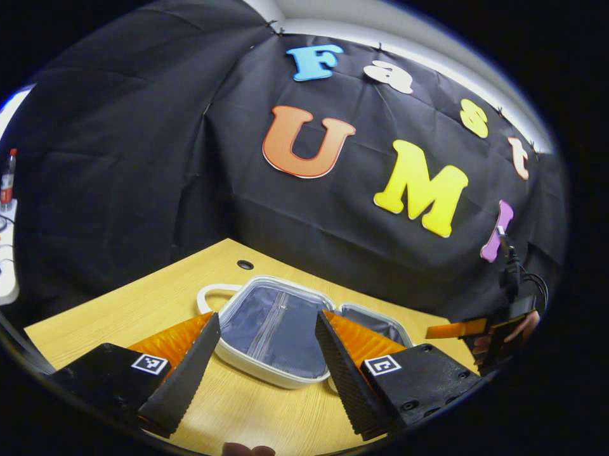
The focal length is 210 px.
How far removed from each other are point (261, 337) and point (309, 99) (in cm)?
83.1

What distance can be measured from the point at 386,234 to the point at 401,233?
55 millimetres

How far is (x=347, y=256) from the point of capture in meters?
0.688

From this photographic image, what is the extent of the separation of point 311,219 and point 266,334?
467mm

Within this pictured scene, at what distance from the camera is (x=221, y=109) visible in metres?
0.587

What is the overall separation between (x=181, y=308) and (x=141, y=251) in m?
0.490

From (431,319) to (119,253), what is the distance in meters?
1.236

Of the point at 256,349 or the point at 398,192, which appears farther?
the point at 398,192

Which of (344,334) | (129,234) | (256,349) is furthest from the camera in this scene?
(129,234)

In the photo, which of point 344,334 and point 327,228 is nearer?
point 344,334

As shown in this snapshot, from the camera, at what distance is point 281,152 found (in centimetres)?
65.9

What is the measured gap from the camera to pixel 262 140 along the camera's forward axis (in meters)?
0.659

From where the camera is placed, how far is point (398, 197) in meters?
0.632

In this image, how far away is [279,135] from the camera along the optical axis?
2.134 feet

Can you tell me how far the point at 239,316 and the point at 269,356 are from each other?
93 mm

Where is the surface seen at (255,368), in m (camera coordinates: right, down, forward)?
(-0.056, 0.216, 0.206)

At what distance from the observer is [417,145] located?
0.595 metres

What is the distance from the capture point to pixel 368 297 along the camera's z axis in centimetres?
68.6

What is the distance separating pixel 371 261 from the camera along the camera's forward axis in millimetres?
679

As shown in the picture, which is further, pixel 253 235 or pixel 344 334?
pixel 253 235

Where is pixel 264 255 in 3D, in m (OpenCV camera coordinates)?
(-0.139, 0.111, 0.702)

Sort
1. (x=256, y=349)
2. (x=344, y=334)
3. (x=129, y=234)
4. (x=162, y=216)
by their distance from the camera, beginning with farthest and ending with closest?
(x=162, y=216) → (x=129, y=234) → (x=256, y=349) → (x=344, y=334)

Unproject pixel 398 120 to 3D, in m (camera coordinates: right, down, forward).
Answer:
(0.364, -0.442, 0.592)
